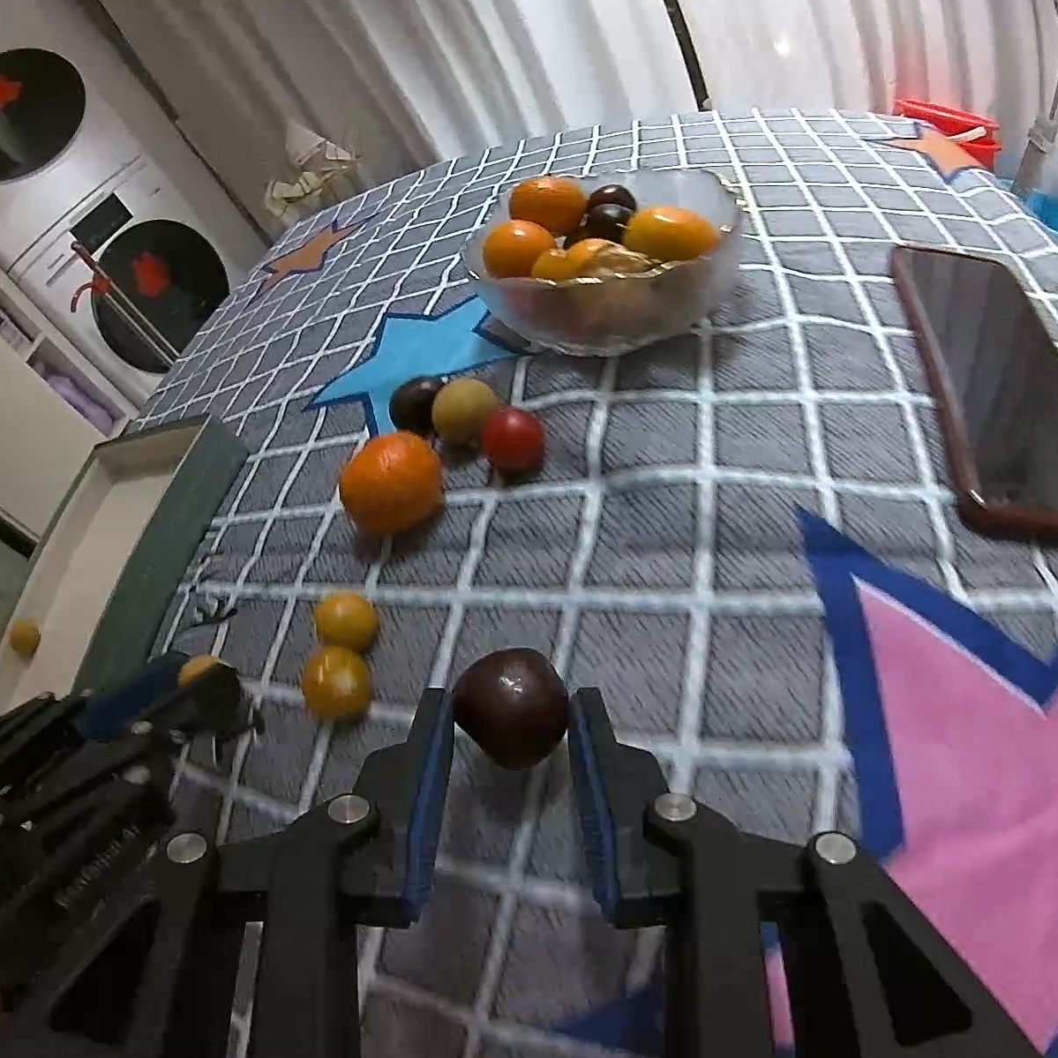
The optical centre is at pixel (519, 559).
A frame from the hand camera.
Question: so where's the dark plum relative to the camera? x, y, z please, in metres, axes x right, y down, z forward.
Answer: (0.001, 0.030, 0.117)

